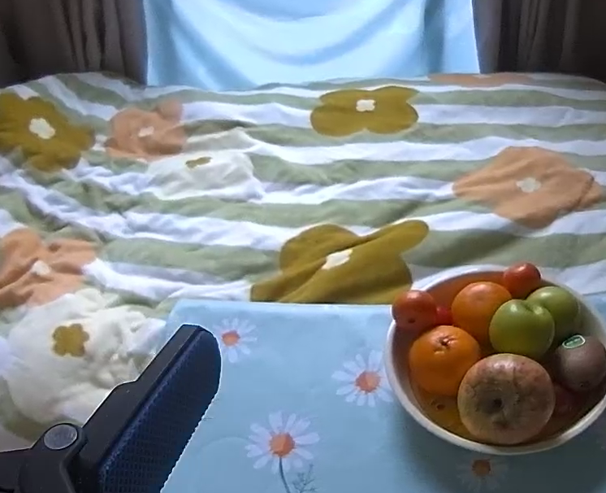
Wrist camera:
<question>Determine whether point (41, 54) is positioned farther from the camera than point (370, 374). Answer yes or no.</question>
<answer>Yes.</answer>
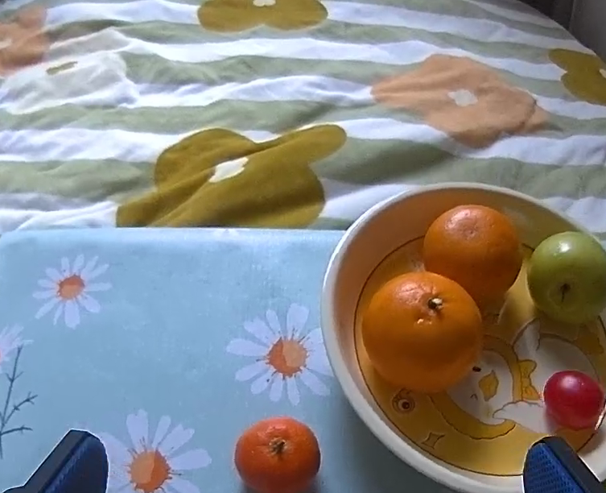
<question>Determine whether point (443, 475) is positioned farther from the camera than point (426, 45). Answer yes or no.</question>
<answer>No.</answer>
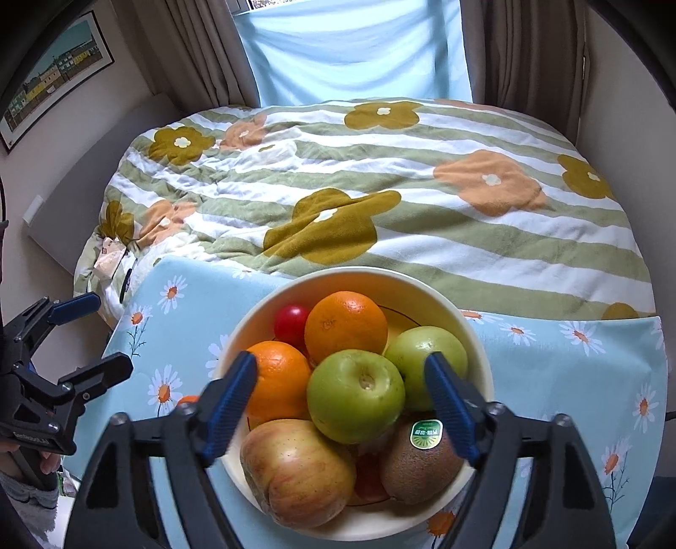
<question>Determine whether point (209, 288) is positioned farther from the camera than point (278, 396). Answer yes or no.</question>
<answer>Yes.</answer>
